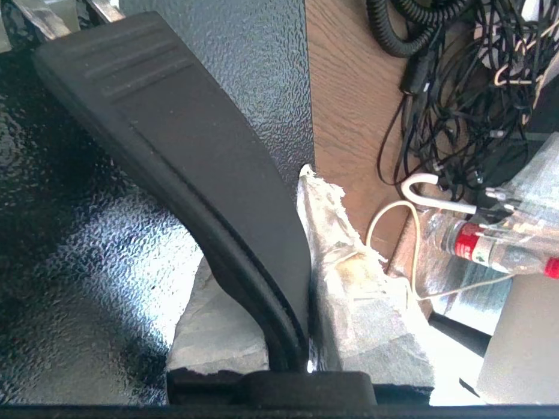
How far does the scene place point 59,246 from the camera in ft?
0.516

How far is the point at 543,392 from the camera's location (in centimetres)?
63.7

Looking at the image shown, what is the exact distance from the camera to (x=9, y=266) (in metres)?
0.147

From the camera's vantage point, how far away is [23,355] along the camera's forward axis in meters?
0.144

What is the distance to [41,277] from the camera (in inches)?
5.96

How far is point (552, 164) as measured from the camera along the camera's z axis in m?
0.495

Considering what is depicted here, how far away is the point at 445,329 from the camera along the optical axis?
82.6cm

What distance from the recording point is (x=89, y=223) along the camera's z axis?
0.162m
